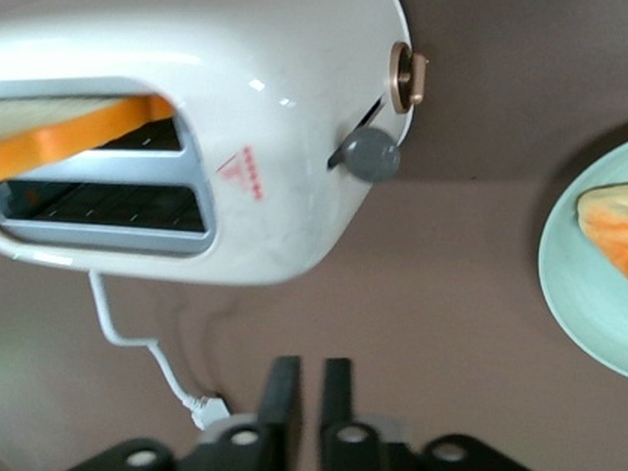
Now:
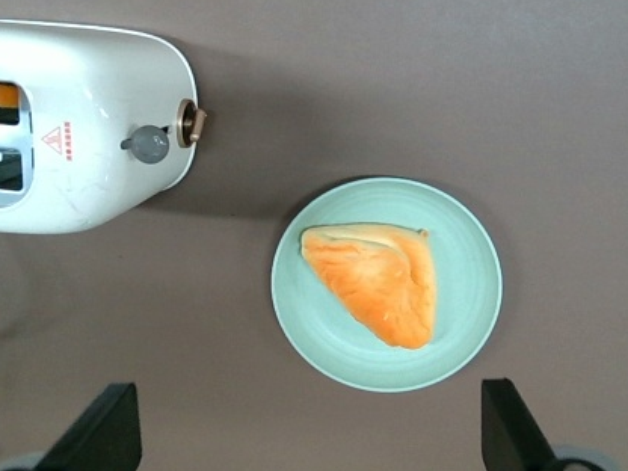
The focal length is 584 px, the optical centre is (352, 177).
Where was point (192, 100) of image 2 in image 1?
[404, 40]
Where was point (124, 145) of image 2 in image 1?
[332, 162]
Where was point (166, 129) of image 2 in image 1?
[379, 102]
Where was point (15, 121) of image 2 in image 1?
[178, 146]
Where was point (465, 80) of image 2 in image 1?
out of view
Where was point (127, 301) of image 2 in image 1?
[353, 282]
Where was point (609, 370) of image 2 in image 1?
out of view
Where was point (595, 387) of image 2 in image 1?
out of view
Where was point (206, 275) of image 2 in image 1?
[444, 252]
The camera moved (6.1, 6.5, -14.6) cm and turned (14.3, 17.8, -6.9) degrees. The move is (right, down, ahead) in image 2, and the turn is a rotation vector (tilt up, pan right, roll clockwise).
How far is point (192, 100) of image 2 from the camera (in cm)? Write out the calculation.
Match in image 1: (404, 40)
Lens distortion: small
With the camera's turn undone = (404, 40) rotated by (-14.3, -17.8, 6.9) degrees = (228, 184)
Shift in y = 184 - 100 = 84 px
Pixels from centre = 184 - 177 = 7 px
Depth = (focal length * move down - pixels from centre * move ahead) / shift = (584 * 6.5 - 7 * (-14.6)) / 84 = (3796 - (-102.2)) / 84 = 3898.2 / 84 = 46.4 cm
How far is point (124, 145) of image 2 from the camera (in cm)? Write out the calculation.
Match in image 1: (332, 162)
Lens distortion: small
With the camera's turn undone = (332, 162) rotated by (-14.3, -17.8, 6.9) degrees = (131, 300)
Shift in y = 300 - 145 = 155 px
Pixels from centre = 300 - 177 = 123 px
Depth = (focal length * move down - pixels from centre * move ahead) / shift = (584 * 6.5 - 123 * (-14.6)) / 155 = (3796 - (-1795.8)) / 155 = 5591.8 / 155 = 36.1 cm
